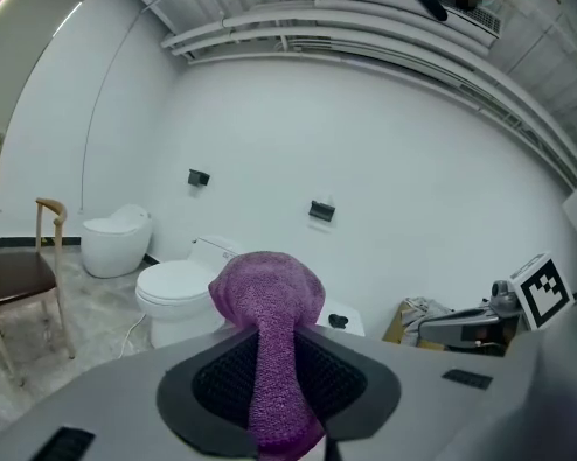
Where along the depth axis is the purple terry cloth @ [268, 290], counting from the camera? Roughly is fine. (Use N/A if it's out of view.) 0.1 m
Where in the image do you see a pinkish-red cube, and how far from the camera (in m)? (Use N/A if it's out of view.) N/A
